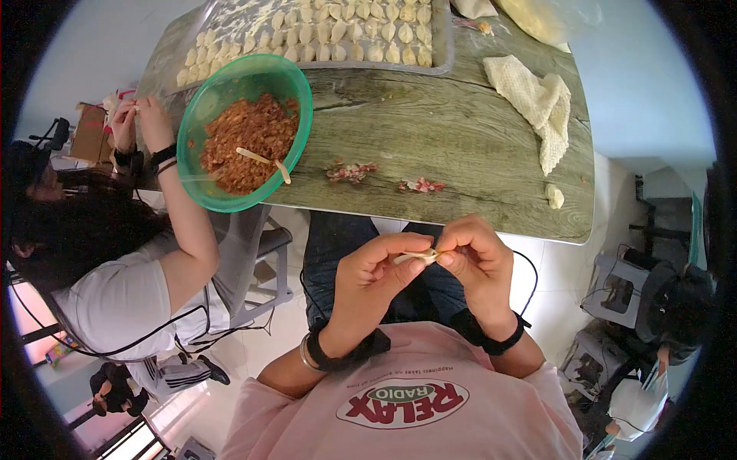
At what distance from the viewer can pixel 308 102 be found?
0.257 meters

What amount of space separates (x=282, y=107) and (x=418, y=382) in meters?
0.416

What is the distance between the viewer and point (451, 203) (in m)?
0.319

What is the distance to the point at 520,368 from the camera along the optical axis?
0.220 metres

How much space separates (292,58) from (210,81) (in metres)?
0.144

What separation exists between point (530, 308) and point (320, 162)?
1.391m

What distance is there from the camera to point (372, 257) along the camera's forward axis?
0.701ft

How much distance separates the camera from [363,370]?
0.245 m

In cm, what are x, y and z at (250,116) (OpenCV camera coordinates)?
(-17.4, -16.0, 30.8)

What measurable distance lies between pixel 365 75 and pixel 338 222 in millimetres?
321

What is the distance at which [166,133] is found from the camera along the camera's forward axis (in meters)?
0.303

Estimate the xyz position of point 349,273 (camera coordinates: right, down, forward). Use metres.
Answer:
(-0.013, 0.048, 0.212)

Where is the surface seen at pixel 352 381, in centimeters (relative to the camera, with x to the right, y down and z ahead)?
(-1.3, 18.8, 22.9)

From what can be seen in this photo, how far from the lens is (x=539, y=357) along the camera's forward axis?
231mm

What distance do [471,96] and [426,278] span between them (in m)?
0.322

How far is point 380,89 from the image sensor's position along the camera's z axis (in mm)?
319

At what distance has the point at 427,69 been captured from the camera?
267 millimetres

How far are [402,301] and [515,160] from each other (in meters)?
0.294
